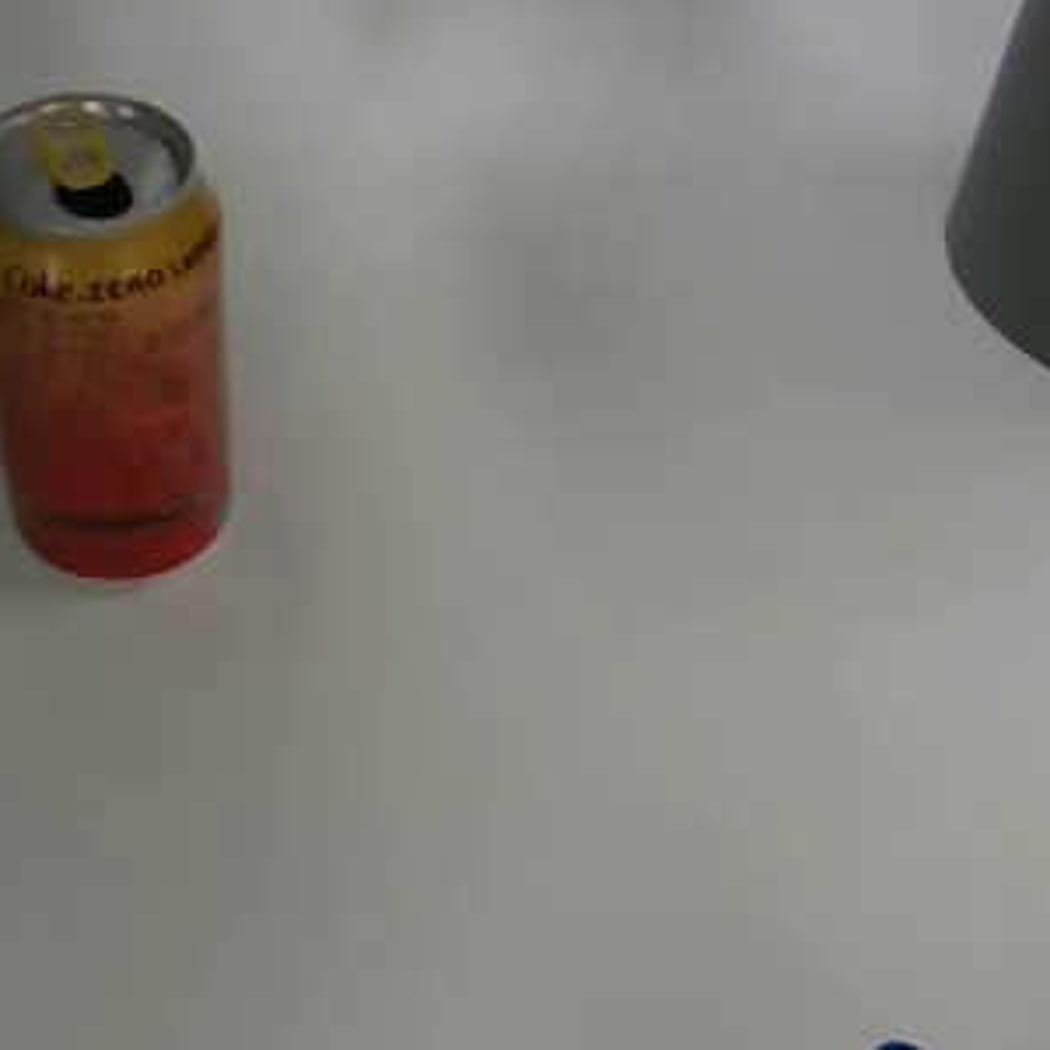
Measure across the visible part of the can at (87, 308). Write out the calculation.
True size ≈ 12.7 cm
Endpoints: (81, 95), (96, 574)
Size in pixels = √((96 - 81)² + (574 - 95)²) = 479 px
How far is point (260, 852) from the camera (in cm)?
35.5
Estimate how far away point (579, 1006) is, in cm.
33.9
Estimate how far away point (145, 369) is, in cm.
33.8
